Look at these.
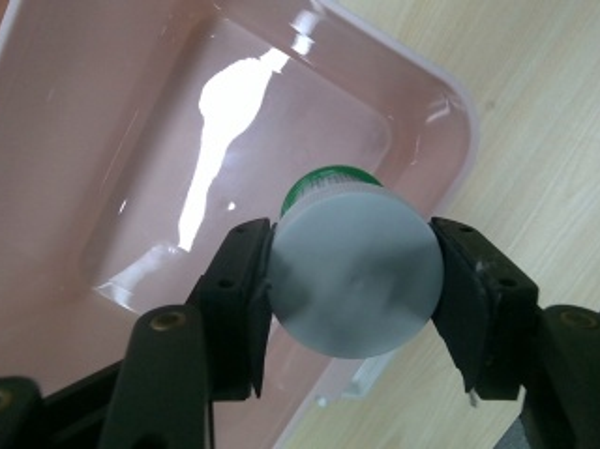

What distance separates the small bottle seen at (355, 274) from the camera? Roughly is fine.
It's roughly 9 centimetres from the lens.
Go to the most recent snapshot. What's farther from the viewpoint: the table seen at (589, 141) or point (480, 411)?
Looks like point (480, 411).
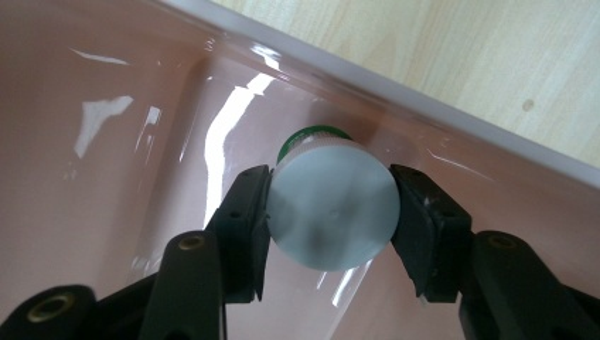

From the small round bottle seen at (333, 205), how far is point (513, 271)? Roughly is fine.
About 5 centimetres.
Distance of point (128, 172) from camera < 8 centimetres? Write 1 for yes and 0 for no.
0
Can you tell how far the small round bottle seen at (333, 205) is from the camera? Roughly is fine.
Around 9 centimetres.
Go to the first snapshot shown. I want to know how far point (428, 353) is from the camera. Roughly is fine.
Around 30 centimetres.
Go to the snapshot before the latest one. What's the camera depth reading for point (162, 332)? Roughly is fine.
The depth is 7 centimetres.
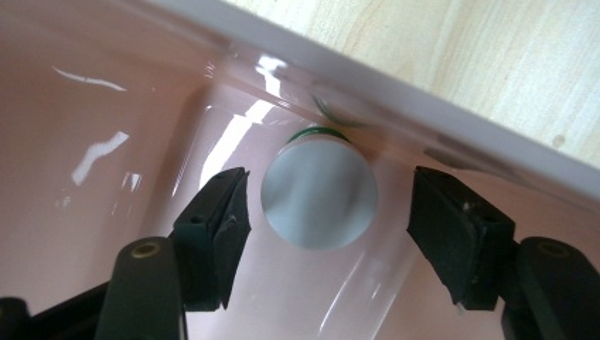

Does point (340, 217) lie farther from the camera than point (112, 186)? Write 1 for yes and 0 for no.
0
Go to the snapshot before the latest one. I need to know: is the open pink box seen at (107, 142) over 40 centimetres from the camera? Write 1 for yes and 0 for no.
0
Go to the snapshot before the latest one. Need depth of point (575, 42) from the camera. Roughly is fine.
Somewhere near 16 centimetres.
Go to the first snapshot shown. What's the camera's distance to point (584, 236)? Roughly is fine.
I'd say 27 centimetres.
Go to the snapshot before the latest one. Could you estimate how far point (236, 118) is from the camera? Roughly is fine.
The depth is 18 centimetres.
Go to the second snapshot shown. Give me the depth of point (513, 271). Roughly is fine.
Approximately 6 centimetres.
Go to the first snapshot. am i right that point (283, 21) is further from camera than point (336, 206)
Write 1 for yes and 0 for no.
1
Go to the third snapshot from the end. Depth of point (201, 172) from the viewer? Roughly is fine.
Roughly 27 centimetres from the viewpoint.
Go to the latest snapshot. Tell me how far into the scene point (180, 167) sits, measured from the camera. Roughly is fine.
Looks like 16 centimetres.
